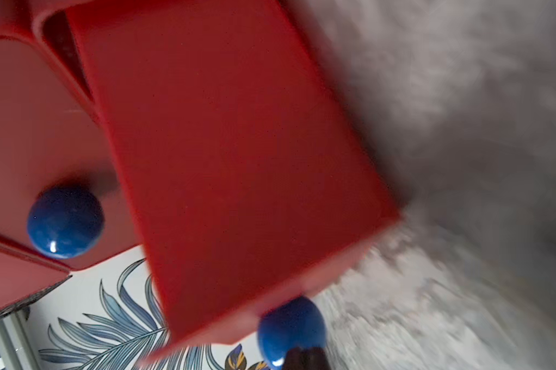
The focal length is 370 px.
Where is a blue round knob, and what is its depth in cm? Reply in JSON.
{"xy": [65, 219], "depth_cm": 16.7}
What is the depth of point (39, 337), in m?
0.55
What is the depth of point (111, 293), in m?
0.58
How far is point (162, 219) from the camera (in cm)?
9.0
